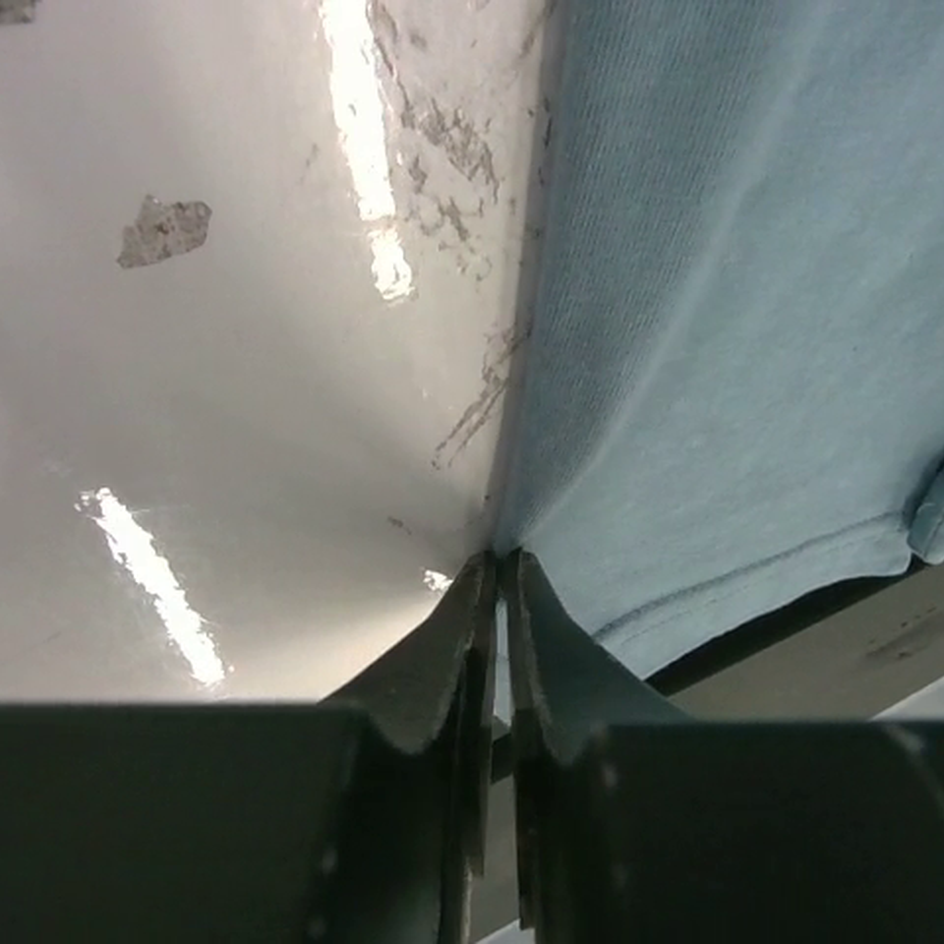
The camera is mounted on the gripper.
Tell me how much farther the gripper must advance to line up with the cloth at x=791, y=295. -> 3.5cm.
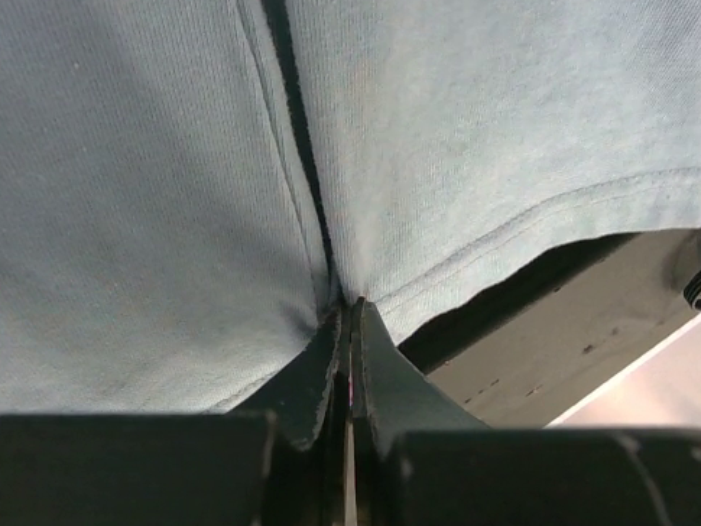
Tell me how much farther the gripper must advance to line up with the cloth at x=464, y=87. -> 3.0cm.
